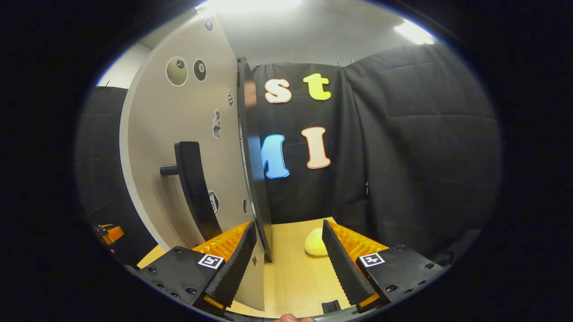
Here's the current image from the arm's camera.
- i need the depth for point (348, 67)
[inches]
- 31.9 in, roughly.
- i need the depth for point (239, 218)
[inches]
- 11.6 in, roughly.
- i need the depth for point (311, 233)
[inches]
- 22.8 in, roughly.
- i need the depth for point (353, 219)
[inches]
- 34.6 in, roughly.
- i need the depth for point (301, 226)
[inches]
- 30.8 in, roughly.
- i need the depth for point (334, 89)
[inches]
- 35.6 in, roughly.
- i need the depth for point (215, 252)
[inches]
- Its depth is about 3.0 in.
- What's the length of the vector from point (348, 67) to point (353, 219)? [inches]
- Looks like 52.4 in.
